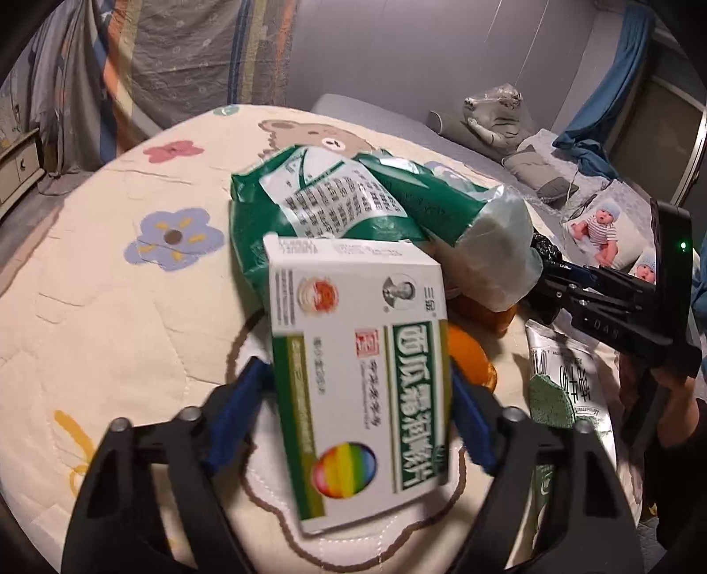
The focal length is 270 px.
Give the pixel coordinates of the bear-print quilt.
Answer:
[110,331]

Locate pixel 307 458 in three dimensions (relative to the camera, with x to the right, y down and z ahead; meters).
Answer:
(-0.014, 0.053, 0.071)

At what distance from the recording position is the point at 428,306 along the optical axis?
0.312 feet

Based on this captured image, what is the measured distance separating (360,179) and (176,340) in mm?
129

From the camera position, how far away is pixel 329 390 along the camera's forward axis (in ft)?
0.253

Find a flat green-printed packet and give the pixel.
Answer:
(565,389)

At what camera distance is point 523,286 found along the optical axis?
0.449 feet

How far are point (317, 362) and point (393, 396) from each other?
2.8 centimetres

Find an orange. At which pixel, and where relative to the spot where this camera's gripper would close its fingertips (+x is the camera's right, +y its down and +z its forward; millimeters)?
[468,353], offset (56, -3, -10)

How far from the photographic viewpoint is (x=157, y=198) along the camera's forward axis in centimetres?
18.8

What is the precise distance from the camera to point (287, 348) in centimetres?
7.5

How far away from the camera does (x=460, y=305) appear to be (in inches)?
7.41

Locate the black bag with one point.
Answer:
(543, 251)

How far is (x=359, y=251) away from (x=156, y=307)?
0.398 ft

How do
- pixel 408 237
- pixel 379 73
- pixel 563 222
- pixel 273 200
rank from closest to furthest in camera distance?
pixel 408 237 → pixel 273 200 → pixel 563 222 → pixel 379 73

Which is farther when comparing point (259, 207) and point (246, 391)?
point (259, 207)

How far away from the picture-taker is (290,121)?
0.402 m

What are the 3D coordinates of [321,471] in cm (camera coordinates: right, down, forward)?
(-1.0, 5.8, 7.1)

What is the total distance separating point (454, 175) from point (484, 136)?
156.1cm

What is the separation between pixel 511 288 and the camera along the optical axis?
0.131 m

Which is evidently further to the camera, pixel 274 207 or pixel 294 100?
pixel 294 100
